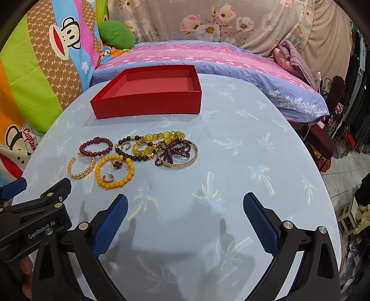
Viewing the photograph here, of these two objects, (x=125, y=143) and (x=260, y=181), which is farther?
(x=125, y=143)

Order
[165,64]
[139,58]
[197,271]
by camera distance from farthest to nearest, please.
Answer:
1. [139,58]
2. [165,64]
3. [197,271]

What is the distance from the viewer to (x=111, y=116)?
0.28 meters

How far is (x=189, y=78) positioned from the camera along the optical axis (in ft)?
1.44

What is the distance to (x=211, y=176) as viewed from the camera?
0.20 metres

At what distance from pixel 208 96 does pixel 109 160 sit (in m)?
0.28

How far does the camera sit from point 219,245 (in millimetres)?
135

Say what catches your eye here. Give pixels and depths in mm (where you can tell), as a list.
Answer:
- thin gold bangle (182, 164)
- dark clover-shaped ring (116, 165)
- pale blue palm-print cloth (242, 129): 263 mm

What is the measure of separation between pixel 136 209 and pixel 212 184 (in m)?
0.10

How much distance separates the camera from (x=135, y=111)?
0.912ft

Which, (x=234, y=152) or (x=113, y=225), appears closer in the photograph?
(x=113, y=225)

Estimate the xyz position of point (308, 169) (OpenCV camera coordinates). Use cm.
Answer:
(23.8, 2.7, 20.2)

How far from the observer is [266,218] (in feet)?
0.24

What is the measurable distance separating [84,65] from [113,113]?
406mm

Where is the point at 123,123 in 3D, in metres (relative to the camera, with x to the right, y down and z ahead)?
(-0.129, -0.067, 0.272)

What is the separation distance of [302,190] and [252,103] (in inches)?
10.29

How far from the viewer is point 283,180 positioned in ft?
0.62

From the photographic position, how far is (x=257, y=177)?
19.4cm
